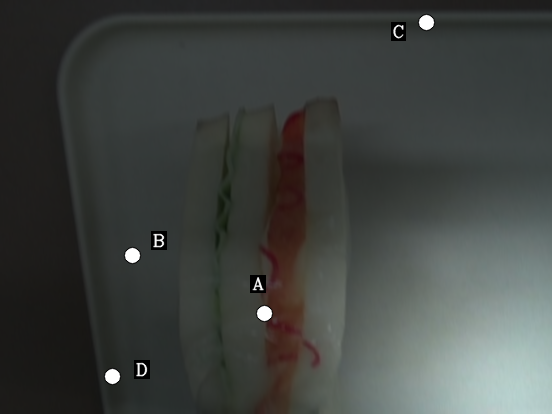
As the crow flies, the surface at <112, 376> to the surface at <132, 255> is 7.1 centimetres.
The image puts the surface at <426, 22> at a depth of 22.1 centimetres.
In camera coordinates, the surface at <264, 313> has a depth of 13.6 centimetres.
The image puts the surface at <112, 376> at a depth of 27.2 centimetres.
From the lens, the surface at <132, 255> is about 25.6 centimetres away.
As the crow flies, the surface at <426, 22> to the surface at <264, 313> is 15.4 centimetres.
